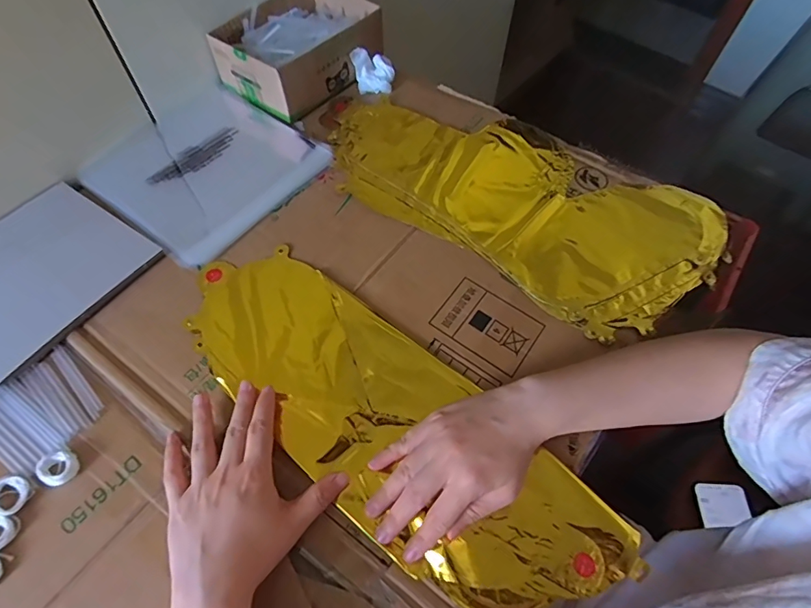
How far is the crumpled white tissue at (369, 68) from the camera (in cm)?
59.7
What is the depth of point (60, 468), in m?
0.353
